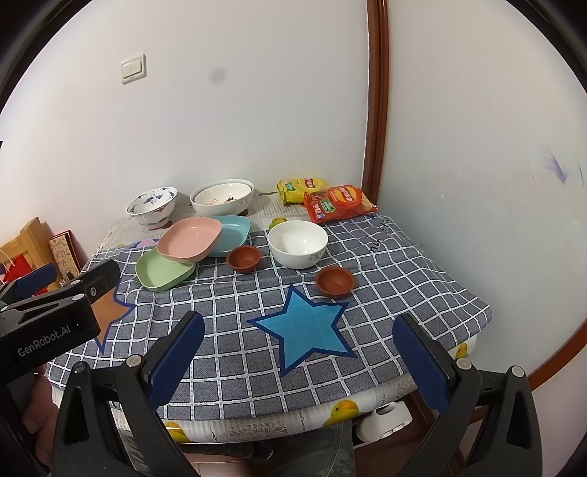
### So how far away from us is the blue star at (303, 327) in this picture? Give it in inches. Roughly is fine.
14 inches

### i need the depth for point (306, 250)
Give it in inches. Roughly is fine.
19 inches

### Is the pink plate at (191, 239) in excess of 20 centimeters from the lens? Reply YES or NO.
YES

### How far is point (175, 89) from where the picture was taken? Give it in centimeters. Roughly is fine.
49 centimeters

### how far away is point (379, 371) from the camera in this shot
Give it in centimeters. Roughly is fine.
28 centimeters

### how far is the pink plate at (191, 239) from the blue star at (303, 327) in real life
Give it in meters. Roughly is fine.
0.33 meters

